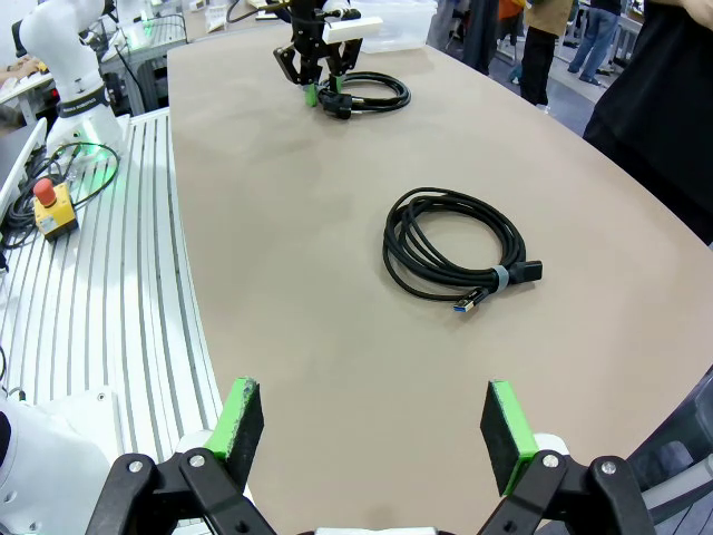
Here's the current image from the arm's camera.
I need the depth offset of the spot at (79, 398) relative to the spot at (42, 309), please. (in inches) -4.1 inches
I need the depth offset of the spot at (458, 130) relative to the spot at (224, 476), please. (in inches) 18.0 inches
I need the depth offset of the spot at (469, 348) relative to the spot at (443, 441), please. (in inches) 2.0 inches
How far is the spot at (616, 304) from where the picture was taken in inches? 13.1 inches
